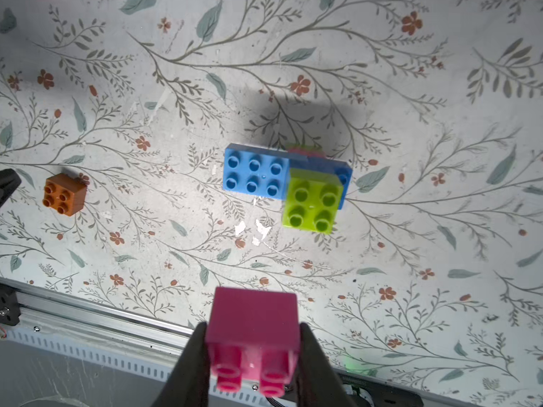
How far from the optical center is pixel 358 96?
212 mm

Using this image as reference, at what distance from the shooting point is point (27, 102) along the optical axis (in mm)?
224

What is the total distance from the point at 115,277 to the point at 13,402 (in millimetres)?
436

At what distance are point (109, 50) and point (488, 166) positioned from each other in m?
0.357

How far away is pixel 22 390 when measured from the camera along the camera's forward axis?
1.402 ft

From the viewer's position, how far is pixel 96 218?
274 millimetres

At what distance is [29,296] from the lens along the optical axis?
0.334m

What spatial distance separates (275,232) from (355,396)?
262 millimetres

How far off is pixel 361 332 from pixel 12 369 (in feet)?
1.975

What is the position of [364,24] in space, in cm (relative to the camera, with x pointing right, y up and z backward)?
(7.2, 13.1, -19.2)

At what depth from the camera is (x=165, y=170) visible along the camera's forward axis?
24.6 centimetres

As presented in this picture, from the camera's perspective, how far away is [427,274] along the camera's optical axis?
11.04 inches

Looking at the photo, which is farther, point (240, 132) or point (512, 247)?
point (512, 247)

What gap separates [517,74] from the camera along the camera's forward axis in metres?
0.202

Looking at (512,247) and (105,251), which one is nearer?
(512,247)

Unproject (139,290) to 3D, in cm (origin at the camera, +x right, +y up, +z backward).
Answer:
(-18.0, -11.0, -31.5)

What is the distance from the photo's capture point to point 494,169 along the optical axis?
23.2 cm

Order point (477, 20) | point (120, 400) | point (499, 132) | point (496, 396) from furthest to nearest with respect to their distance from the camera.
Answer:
1. point (120, 400)
2. point (496, 396)
3. point (499, 132)
4. point (477, 20)

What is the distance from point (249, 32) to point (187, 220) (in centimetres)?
18.5

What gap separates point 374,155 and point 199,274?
23.6 centimetres

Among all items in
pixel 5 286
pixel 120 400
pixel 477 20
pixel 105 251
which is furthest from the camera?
pixel 120 400

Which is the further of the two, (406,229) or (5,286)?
(5,286)

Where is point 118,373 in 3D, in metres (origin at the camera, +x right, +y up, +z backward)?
(-0.256, -0.264, -0.386)
